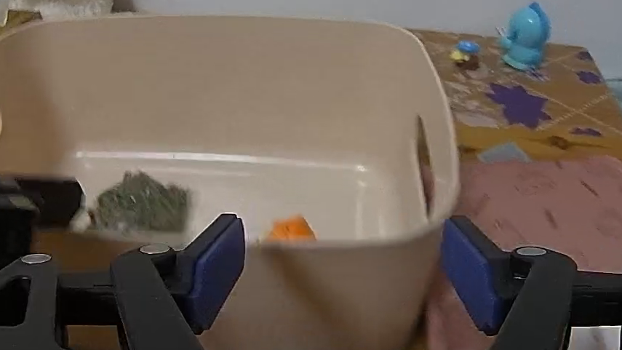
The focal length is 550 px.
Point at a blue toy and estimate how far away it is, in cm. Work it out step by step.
Pixel: (529, 28)
Edge pixels: (515, 68), (535, 1)
Size in the image = √((535 − 515)² + (68 − 1)²) = 70 px
Actual size ≈ 7.5 cm
Distance = focal length × actual size ÷ size in the image = 550 × 7.5 ÷ 70 = 58.9 cm
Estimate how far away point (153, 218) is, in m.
0.353
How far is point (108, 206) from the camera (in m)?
0.354
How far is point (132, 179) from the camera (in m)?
0.376
